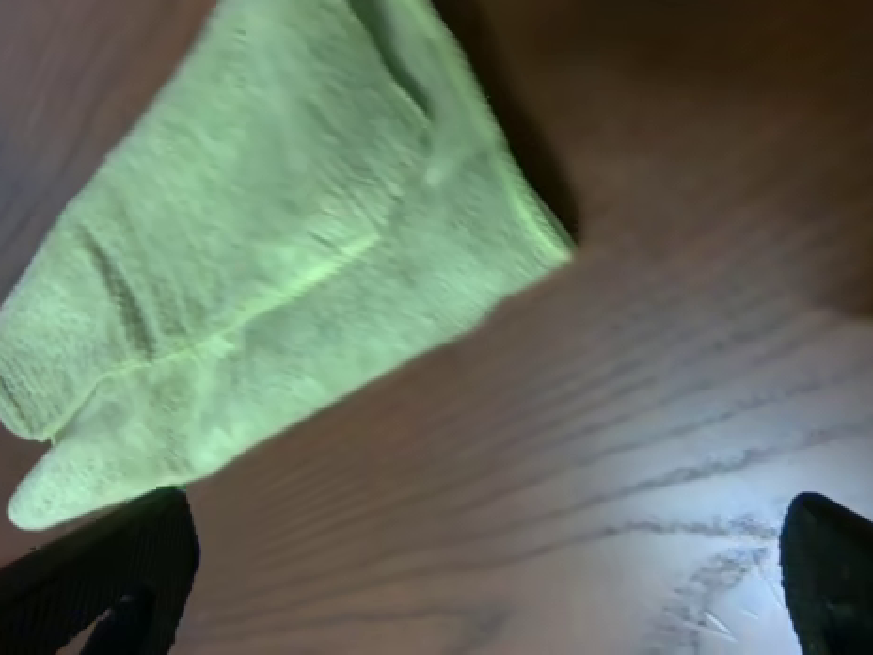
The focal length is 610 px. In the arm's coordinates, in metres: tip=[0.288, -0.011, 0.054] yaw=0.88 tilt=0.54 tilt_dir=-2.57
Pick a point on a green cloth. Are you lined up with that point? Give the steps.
Green cloth: at (309, 223)
Spot straight below the gripper: (617, 393)
Gap right in the picture: about -0.083 m
Gap up in the picture: about 0.038 m
Picture right, in the arm's axes = (cos(yaw), sin(yaw)) = (cos(0.88), sin(0.88)) = (0.637, 0.771)
Picture up, in the arm's axes = (-sin(yaw), cos(yaw)) = (-0.771, 0.637)
Move = gap right * picture right + gap up * picture up = -0.083 * (0.637, 0.771) + 0.038 * (-0.771, 0.637) = (-0.082, -0.040) m
Target = tip + move = (0.288, -0.011) + (-0.082, -0.040) = (0.206, -0.051) m
Distance to move = sqrt((-0.082)^2 + (-0.040)^2) = 0.091 m
Lined up (within 0.02 m)? 0.091 >= 0.02, so no
